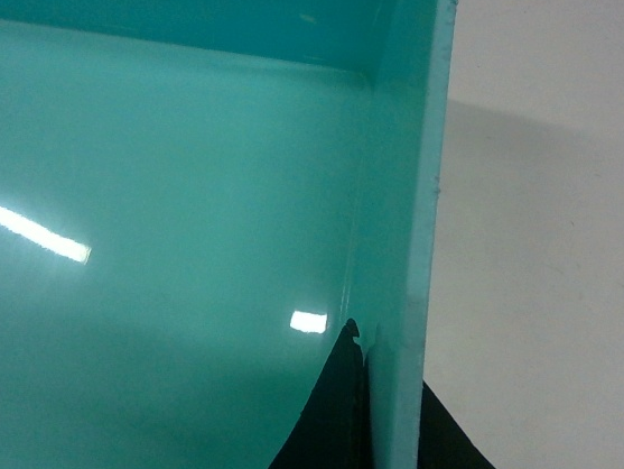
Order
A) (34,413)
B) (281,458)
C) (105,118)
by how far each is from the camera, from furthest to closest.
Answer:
1. (105,118)
2. (34,413)
3. (281,458)

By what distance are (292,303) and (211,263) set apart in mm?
34

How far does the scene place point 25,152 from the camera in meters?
0.180

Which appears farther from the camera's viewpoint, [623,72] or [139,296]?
[623,72]

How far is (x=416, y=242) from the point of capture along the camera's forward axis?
69mm

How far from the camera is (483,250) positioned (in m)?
0.171

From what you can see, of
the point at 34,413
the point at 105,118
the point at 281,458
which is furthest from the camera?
the point at 105,118

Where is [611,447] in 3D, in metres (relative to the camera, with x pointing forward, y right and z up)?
(0.147, 0.101, -0.072)

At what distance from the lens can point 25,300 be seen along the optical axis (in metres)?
0.165

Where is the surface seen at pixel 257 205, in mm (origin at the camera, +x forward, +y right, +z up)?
(171, -21, 11)

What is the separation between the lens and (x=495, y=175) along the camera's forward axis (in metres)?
0.180

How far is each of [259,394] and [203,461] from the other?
0.028 meters

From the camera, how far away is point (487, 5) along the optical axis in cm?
20.9

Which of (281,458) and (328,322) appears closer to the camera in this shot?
(281,458)

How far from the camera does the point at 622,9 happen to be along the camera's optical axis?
0.688 feet

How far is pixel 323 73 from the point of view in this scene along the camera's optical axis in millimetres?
185

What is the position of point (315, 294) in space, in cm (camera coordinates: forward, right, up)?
(16.1, 0.1, -2.2)

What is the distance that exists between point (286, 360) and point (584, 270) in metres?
0.124

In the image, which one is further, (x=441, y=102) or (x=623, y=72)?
(x=623, y=72)

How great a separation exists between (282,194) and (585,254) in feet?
0.409

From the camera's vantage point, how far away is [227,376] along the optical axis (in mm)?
155

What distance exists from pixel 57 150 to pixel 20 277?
51mm

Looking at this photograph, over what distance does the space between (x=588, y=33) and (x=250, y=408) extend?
220 millimetres
